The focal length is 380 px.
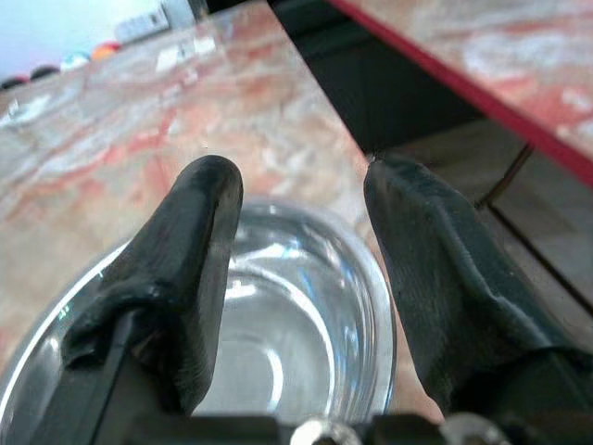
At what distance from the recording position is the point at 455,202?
0.07 meters

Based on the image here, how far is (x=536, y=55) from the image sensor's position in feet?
0.98

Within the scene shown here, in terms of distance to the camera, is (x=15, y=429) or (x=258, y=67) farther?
(x=258, y=67)

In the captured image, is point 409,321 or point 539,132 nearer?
point 409,321

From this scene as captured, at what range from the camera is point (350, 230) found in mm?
169

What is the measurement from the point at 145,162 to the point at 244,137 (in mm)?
110

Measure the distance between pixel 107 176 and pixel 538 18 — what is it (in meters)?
0.46

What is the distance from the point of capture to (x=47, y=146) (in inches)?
21.43

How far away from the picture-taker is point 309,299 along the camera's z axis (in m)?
0.18

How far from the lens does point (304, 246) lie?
187mm

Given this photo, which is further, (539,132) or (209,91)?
(209,91)

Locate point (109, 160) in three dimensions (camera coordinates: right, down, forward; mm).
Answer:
(-214, -66, 429)

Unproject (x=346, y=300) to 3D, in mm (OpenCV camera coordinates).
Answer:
(22, 35, 163)

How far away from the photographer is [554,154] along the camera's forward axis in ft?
0.73

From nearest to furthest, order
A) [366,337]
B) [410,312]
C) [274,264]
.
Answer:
[410,312], [366,337], [274,264]

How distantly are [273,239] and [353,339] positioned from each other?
67 mm

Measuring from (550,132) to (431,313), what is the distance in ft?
0.70

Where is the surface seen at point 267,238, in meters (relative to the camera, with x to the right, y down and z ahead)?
(-0.015, 0.010, 0.196)

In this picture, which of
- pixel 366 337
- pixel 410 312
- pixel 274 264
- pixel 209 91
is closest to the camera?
pixel 410 312

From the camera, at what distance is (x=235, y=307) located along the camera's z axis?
0.629ft

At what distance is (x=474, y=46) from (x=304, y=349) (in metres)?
0.33

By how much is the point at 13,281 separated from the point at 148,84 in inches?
18.09

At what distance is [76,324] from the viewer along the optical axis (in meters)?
0.06
